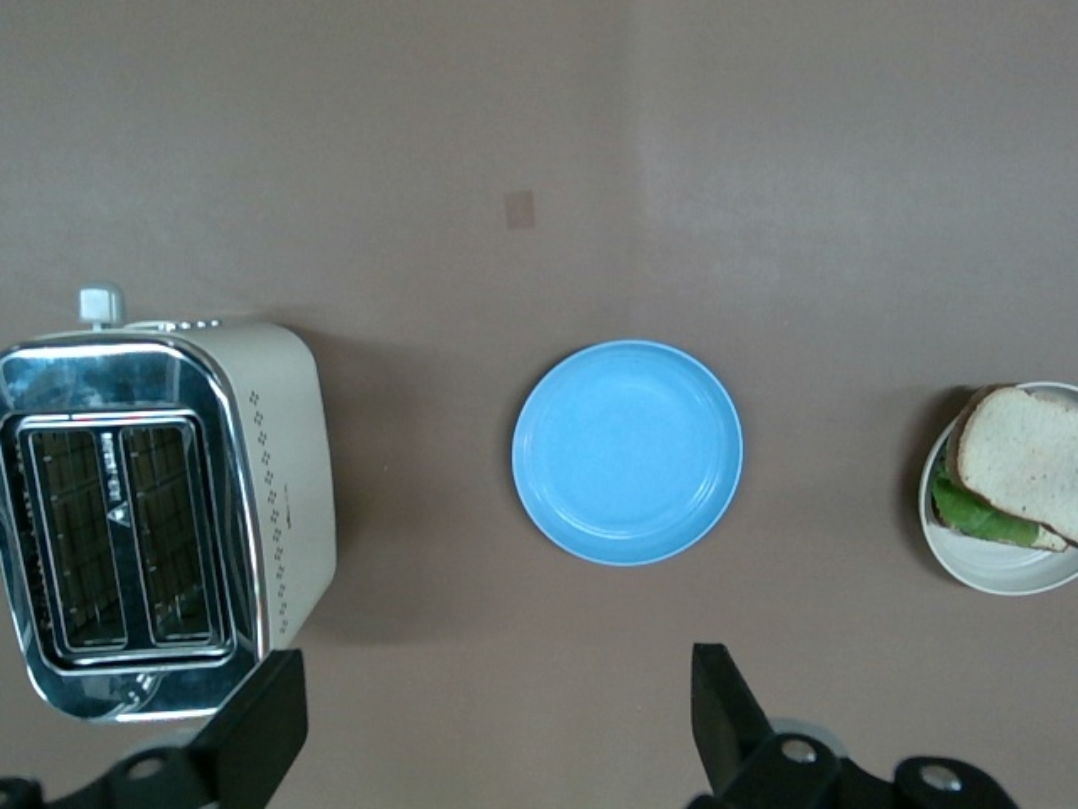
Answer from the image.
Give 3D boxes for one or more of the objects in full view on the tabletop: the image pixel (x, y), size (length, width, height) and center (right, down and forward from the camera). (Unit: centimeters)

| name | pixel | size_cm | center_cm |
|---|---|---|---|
| blue plate | [630, 452] | [19.4, 19.3, 1.8] | [7.7, 4.4, 57.3] |

